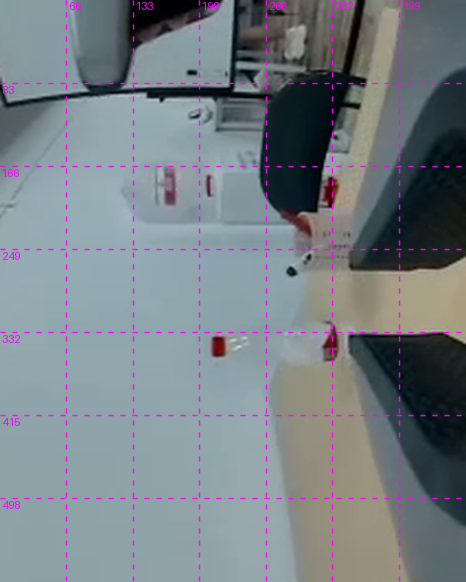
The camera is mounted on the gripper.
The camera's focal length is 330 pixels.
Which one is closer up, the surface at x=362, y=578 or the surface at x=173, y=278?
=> The surface at x=362, y=578.
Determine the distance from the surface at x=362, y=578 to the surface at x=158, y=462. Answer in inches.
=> 23.7 inches.
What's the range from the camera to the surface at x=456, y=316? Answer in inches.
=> 11.5 inches.
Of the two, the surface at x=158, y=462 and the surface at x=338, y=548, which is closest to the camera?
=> The surface at x=338, y=548.
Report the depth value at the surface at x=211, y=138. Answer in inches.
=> 98.2 inches.
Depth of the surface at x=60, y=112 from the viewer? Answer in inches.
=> 116.3 inches.
